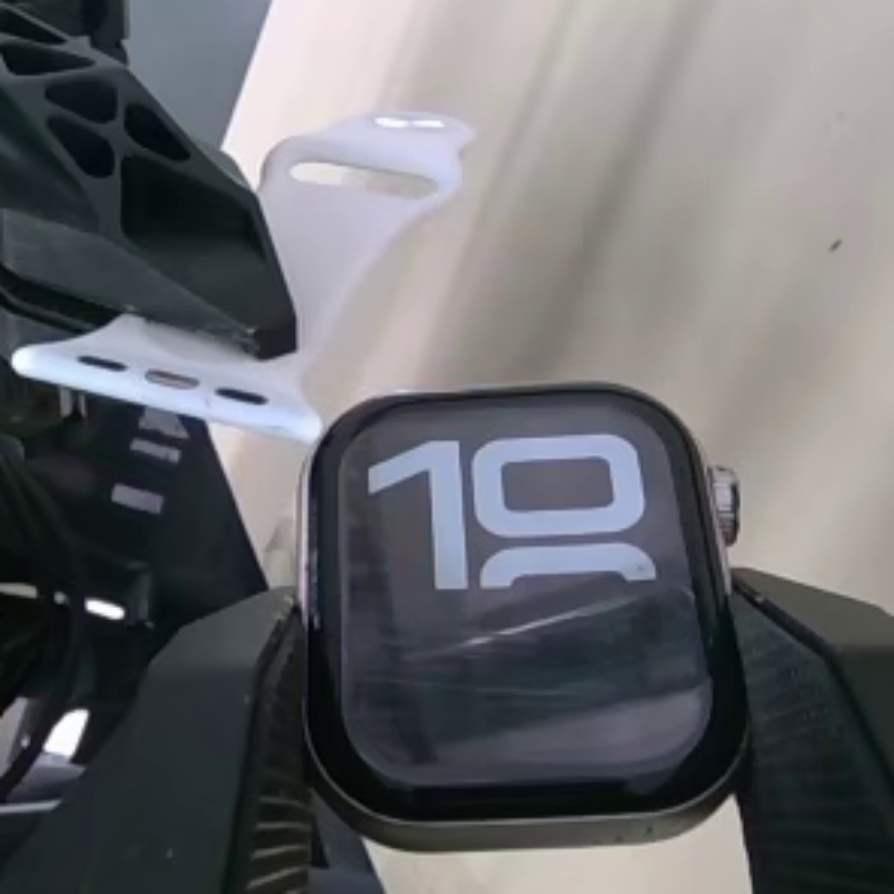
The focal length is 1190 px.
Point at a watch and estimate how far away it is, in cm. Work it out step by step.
Location: (524, 605)
Edge pixels: (310, 626), (730, 609)
Span in the image = sqrt((730 - 310)^2 + (626 - 609)^2) = 420 px
Actual span: about 3.3 cm
Distance = focal length * actual span / span in the image = 1190 * 3.3 / 420 = 9.3 cm
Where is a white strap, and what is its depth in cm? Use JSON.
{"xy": [179, 363], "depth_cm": 11.2}
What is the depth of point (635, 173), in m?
0.258
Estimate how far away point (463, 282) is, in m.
0.327
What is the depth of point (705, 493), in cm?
10.0
